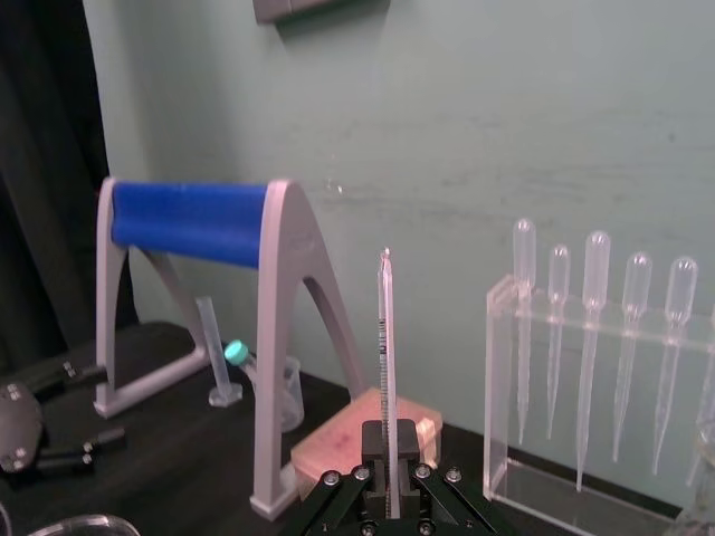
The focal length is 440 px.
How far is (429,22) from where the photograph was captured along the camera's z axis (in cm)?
61.0

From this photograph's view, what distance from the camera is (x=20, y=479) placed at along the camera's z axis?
1.051 ft

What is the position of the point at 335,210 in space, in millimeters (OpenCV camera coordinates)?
(-49, -122, 828)

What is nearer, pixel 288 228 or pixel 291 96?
pixel 288 228

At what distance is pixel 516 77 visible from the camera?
0.56m

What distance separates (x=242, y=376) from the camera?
0.60 meters

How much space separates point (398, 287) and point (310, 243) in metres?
0.44

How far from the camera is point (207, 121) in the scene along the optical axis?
3.174 feet

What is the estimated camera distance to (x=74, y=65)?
0.98 metres

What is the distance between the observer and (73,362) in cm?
68.6

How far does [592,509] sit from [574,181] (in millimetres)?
384

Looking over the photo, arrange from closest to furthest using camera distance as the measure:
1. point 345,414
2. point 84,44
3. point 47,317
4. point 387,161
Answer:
point 345,414 < point 387,161 < point 47,317 < point 84,44

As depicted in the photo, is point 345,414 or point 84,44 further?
point 84,44

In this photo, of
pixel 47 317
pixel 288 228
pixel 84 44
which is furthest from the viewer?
pixel 84 44

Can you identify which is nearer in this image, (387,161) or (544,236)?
(544,236)

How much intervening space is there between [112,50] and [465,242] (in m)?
1.03

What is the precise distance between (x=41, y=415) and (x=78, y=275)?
1.828ft

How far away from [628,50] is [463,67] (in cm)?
19.9

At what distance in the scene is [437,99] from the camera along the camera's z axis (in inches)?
25.15

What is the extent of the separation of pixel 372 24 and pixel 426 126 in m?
0.18

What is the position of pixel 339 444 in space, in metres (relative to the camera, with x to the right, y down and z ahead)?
(-0.020, 0.146, 0.378)

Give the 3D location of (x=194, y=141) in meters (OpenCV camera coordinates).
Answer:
(-0.388, -0.311, 1.017)

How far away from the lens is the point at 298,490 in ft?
1.28
